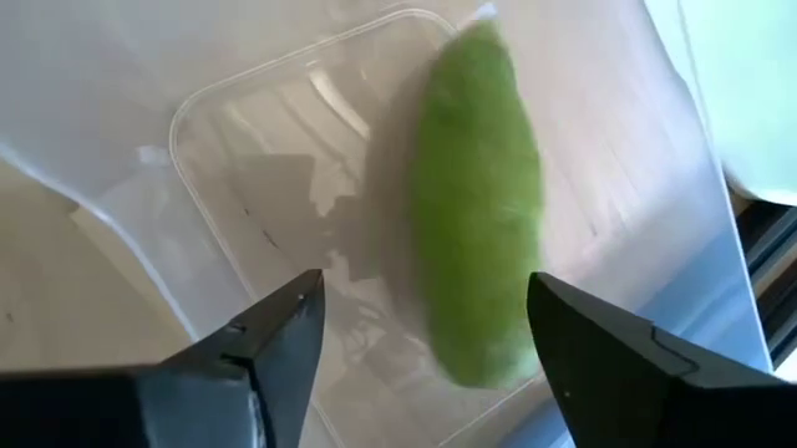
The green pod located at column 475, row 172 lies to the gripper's right.
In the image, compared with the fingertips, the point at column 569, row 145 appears higher.
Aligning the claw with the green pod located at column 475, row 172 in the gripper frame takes 0.7 in right and 0.9 in up.
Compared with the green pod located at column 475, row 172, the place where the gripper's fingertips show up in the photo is lower.
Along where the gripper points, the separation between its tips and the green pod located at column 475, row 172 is 1.8 in.
